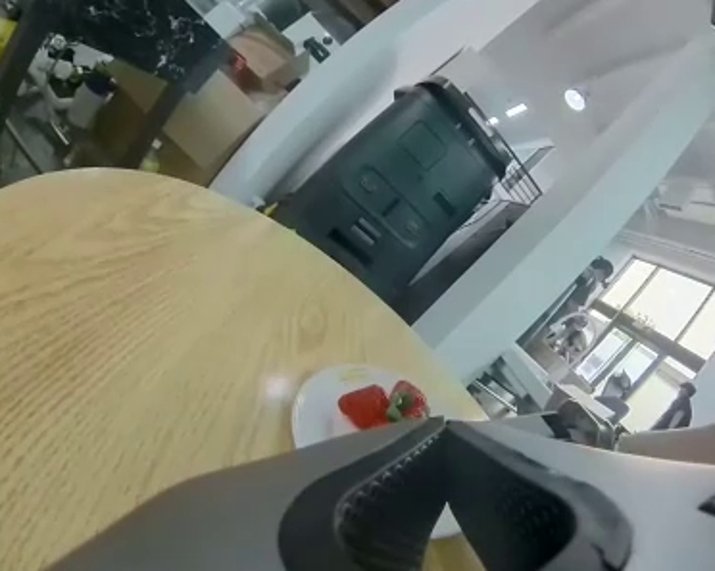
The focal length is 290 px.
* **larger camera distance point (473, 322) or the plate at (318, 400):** Point (473, 322).
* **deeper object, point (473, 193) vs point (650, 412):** Point (650, 412).
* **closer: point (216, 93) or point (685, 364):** Point (216, 93).
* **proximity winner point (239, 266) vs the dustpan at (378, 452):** Not in this picture.
